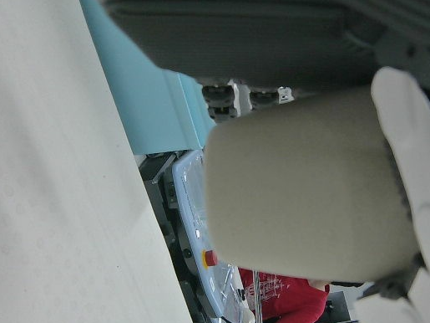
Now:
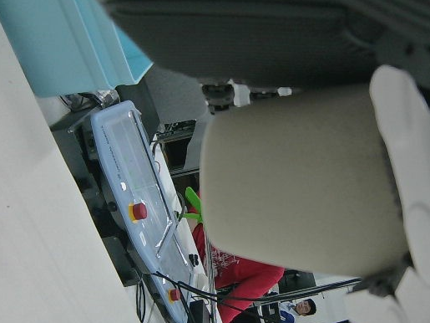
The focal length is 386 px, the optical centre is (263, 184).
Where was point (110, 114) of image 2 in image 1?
[186, 163]
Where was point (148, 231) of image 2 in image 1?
[216, 277]
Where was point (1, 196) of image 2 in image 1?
[113, 257]
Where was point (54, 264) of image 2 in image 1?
[148, 317]
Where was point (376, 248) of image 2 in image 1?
moved
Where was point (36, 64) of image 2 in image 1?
[136, 126]
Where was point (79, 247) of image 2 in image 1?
[165, 298]
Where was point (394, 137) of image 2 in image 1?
moved
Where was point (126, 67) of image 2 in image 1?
hidden
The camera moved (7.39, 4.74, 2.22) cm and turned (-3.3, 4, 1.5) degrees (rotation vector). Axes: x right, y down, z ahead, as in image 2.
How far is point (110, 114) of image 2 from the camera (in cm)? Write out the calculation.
Same point in image 1: (186, 163)
Lens distortion: small
Without the rotation = (186, 163) rotated by (3.3, -4, -1.5) degrees = (156, 142)
Shift in x = 156 - 110 = 46 px
Pixels from centre = 156 - 263 = -107 px
Depth = (focal length * move right - pixels from centre * move ahead) / shift = (386 * 7.39 - (-107) * 2.22) / 46 = (2852.54 - (-237.54)) / 46 = 3090.08 / 46 = 67.2 cm
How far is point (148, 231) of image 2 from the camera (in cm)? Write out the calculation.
Same point in image 1: (216, 277)
Lens distortion: small
Without the rotation = (216, 277) rotated by (3.3, -4, -1.5) degrees = (191, 256)
Shift in x = 191 - 148 = 43 px
Pixels from centre = 191 - 263 = -72 px
Depth = (focal length * move right - pixels from centre * move ahead) / shift = (386 * 7.39 - (-72) * 2.22) / 43 = (2852.54 - (-159.84)) / 43 = 3012.38 / 43 = 70.1 cm
